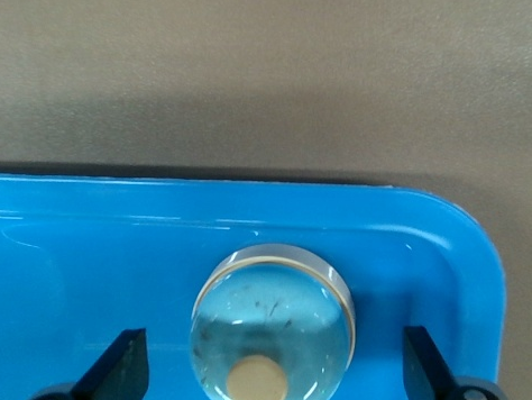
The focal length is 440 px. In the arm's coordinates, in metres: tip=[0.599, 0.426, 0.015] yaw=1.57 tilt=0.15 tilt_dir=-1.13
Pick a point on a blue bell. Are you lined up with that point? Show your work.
Blue bell: pixel (274, 332)
Where the gripper would land: (274, 335)
Offset right in the image ≈ 0.004 m
Offset up in the image ≈ 0.015 m
Image right, in the arm's axes = (cos(yaw), sin(yaw)) = (cos(1.57), sin(1.57)) = (0.001, 1.000)
Image up, in the arm's axes = (-sin(yaw), cos(yaw)) = (-1.000, 0.001)
Move = offset right · image right + offset up · image up = 0.004 · (0.001, 1.000) + 0.015 · (-1.000, 0.001) = (-0.015, 0.004) m
Goal = tip + move = (0.599, 0.426) + (-0.015, 0.004) = (0.584, 0.430) m
Distance to move = √((-0.015)² + 0.004²) = 0.016 m
Lined up (within 0.02 m)? 0.016 < 0.02, so yes
